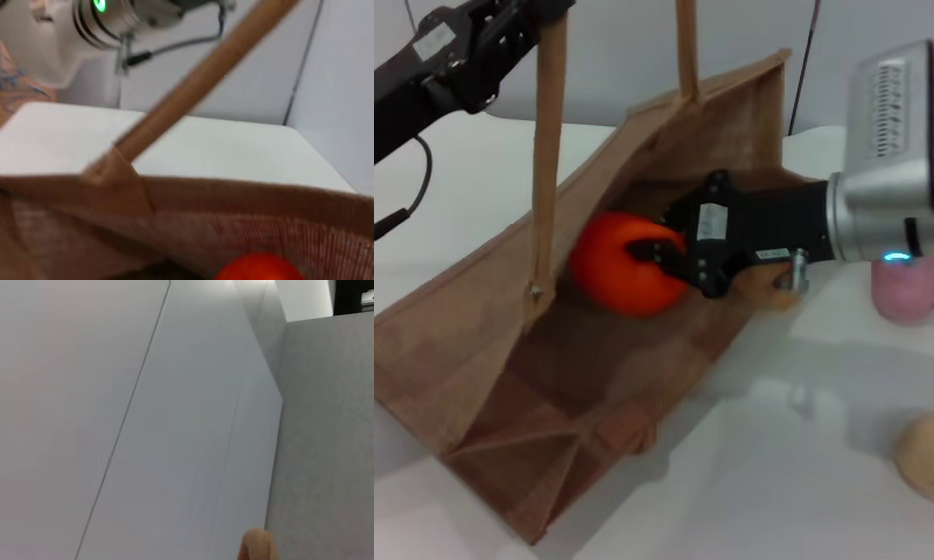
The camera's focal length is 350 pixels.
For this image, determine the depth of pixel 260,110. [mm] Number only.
806
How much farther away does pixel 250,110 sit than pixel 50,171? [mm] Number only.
312
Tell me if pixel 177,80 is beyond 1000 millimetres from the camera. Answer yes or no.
No.
